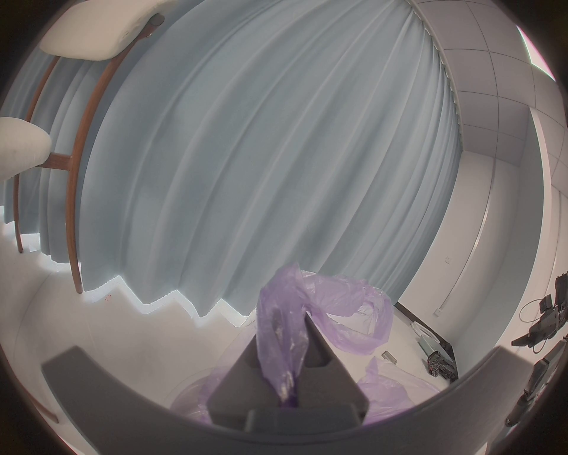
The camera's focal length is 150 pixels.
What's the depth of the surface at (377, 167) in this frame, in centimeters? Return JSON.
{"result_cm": 55.5}
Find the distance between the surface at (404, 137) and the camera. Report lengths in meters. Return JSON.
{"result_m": 0.629}
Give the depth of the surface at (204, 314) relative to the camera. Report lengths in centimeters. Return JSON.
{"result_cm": 46.5}
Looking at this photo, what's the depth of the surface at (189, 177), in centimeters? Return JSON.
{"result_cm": 32.9}
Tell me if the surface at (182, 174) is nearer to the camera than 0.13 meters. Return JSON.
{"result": false}
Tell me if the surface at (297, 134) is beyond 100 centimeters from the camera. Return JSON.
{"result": false}
